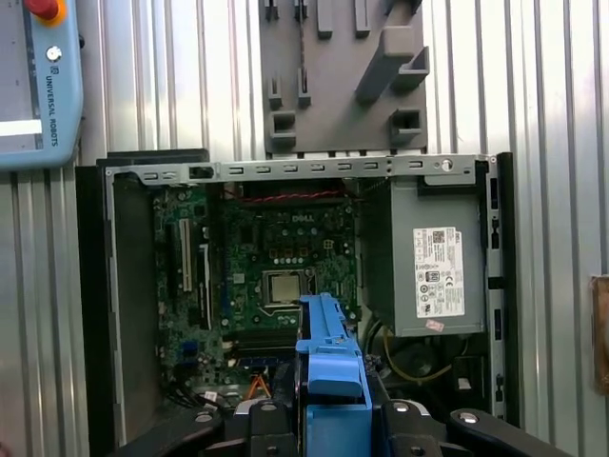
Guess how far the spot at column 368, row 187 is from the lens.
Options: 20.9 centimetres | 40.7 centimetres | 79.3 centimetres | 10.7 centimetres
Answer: 40.7 centimetres
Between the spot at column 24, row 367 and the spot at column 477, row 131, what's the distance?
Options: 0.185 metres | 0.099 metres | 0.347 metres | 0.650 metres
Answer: 0.650 metres
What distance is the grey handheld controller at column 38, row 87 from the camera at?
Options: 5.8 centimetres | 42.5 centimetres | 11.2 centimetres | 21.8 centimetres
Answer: 42.5 centimetres
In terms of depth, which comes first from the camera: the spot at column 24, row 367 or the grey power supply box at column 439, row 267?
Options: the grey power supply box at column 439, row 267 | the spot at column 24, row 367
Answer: the grey power supply box at column 439, row 267
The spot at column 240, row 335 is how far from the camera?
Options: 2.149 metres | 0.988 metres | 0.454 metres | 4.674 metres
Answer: 0.454 metres
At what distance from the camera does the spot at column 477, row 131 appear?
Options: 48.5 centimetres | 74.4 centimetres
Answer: 48.5 centimetres
